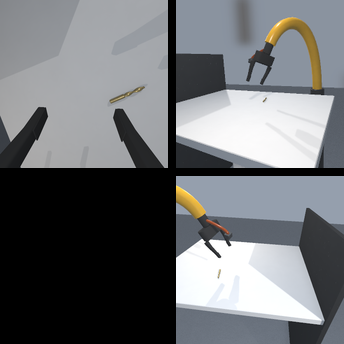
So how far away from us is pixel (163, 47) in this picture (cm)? 17.2
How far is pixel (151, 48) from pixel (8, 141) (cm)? 245.4
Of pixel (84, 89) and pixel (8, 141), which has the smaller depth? pixel (84, 89)
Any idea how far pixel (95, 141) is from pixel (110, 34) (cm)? 27.8
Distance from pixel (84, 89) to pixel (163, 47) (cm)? 18.6
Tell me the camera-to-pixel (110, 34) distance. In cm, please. 19.5
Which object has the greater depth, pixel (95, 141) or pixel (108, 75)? pixel (95, 141)
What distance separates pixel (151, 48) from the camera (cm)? 17.8
